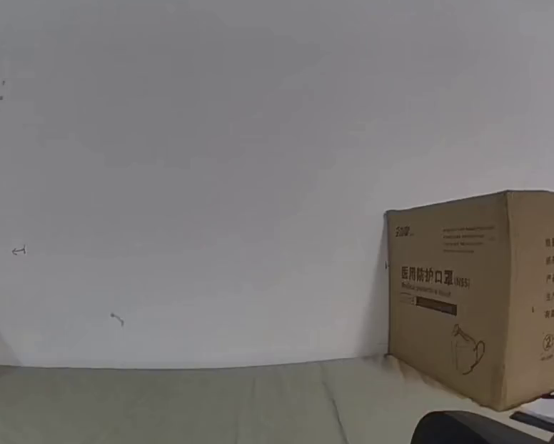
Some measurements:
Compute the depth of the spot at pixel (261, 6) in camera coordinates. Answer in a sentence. From where the picture was taken, the spot at pixel (261, 6) is about 140 cm away.
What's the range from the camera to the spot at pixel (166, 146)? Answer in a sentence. The depth at the spot at pixel (166, 146) is 129 cm.
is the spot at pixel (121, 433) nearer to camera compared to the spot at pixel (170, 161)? yes
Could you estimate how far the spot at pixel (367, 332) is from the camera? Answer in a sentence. The depth at the spot at pixel (367, 332) is 142 cm.
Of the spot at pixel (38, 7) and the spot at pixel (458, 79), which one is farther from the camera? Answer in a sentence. Given the spot at pixel (458, 79) and the spot at pixel (38, 7), the farther one from the lens is the spot at pixel (458, 79).
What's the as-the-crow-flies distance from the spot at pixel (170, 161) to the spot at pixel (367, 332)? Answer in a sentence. Taking depth into account, the spot at pixel (170, 161) and the spot at pixel (367, 332) are 91 cm apart.
